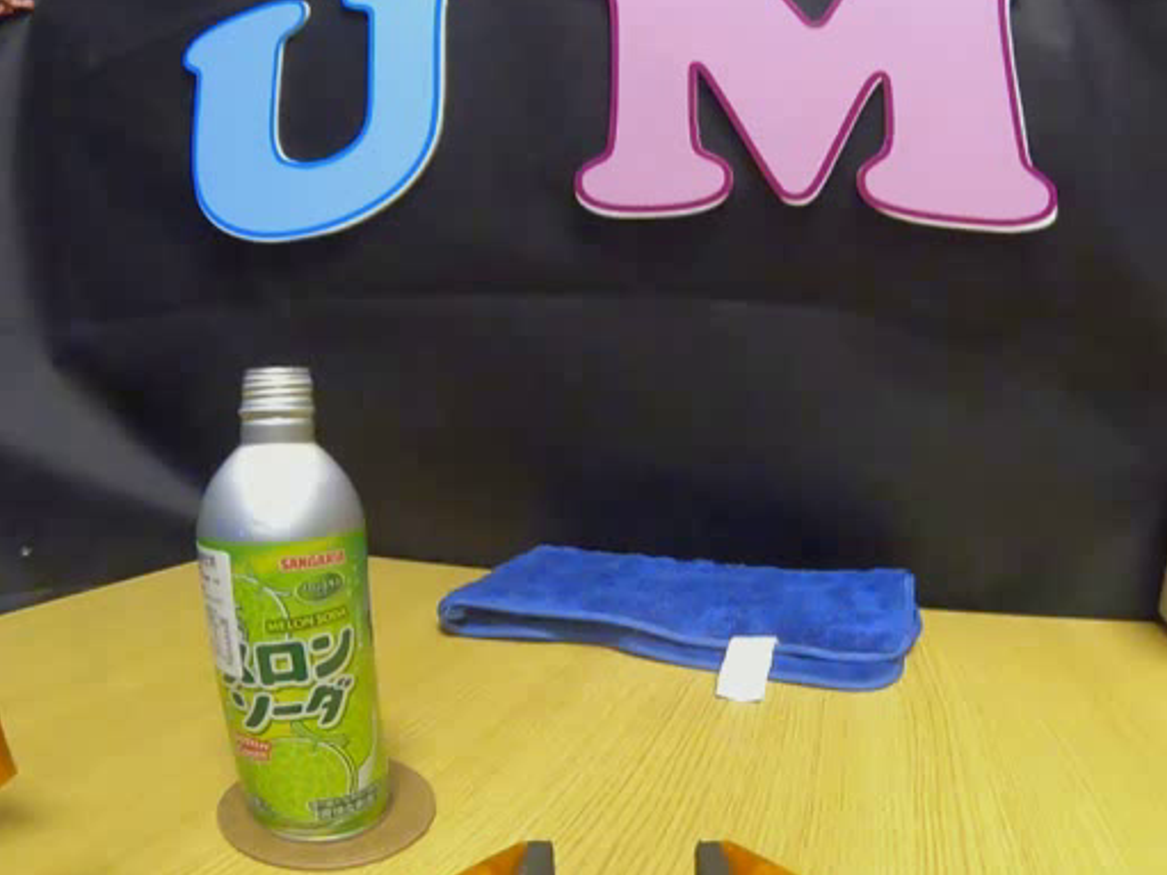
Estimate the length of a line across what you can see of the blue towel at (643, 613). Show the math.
Actual span ≈ 36.9 cm
Edges: (444, 600), (918, 632)
Apparent span = sqrt((918 - 444)^2 + (632 - 600)^2) = 475 px
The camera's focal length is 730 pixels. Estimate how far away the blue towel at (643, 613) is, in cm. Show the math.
Distance = focal length * actual span / apparent span = 730 * 36.9 / 475 = 56.7 cm
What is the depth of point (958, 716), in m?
0.406
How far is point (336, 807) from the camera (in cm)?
26.6
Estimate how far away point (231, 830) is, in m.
0.262
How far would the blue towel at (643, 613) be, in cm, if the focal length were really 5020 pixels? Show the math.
Distance = focal length * actual span / apparent span = 5020 * 36.9 / 475 = 390.0 cm
